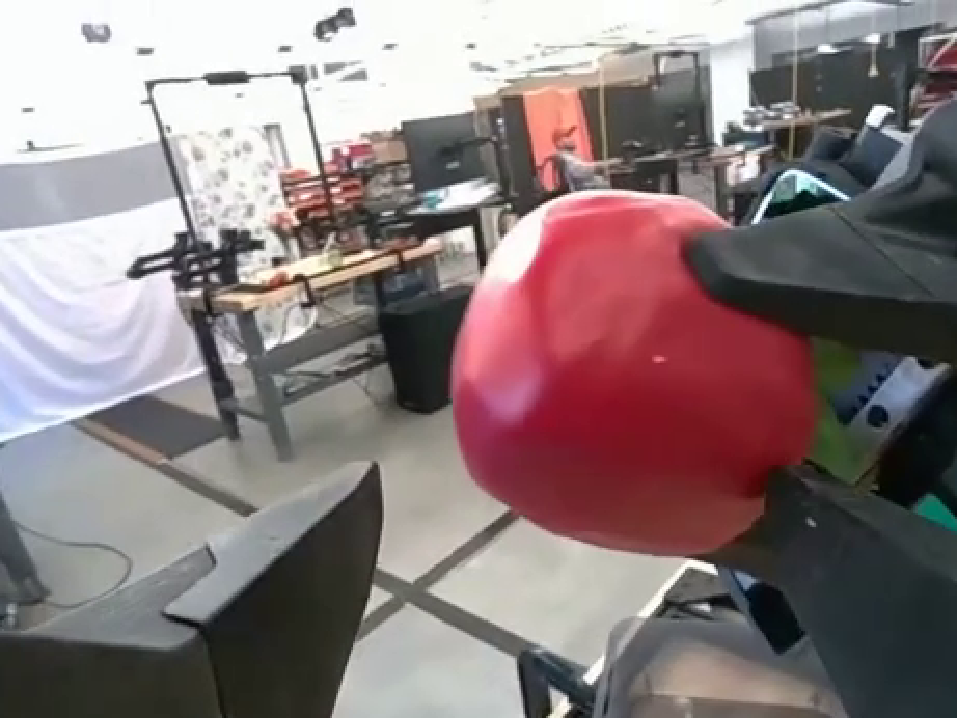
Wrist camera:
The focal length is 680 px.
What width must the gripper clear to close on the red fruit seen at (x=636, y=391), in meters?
0.057m, roughly.
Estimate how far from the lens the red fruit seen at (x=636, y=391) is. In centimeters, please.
The depth is 9.8cm.
